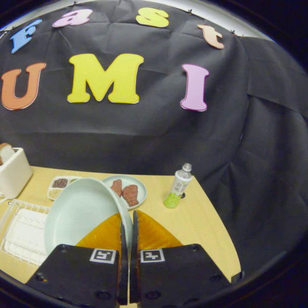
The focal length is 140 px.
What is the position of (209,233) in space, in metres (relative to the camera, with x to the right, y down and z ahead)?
(0.232, 0.339, 0.412)

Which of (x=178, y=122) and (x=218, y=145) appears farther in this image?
(x=218, y=145)

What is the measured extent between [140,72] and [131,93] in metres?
0.12

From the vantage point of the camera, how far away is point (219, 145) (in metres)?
0.83

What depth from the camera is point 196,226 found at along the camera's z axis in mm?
438

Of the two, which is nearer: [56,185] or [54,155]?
[56,185]

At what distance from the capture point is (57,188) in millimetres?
456

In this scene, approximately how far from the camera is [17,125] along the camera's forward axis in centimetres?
46.9

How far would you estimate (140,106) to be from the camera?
2.035 ft

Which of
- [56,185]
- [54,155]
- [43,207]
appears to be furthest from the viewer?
[54,155]

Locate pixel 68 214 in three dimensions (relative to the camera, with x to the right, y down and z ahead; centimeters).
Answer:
(-14.1, 12.1, 18.0)

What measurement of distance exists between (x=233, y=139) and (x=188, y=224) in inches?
27.20

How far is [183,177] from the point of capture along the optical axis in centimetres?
43.9

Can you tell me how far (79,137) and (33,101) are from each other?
0.36 m

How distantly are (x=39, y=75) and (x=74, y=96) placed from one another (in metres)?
0.26

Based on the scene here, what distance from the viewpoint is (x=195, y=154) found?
2.727 ft

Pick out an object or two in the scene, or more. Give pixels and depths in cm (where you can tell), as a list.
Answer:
- wooden desk (195, 222): 45.7 cm
- pale green round plate (80, 211): 18.4 cm
- white wire dish rack (18, 231)
- clear bottle (178, 186)
- small compartment tray (61, 185): 48.1 cm

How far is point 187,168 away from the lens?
438 millimetres
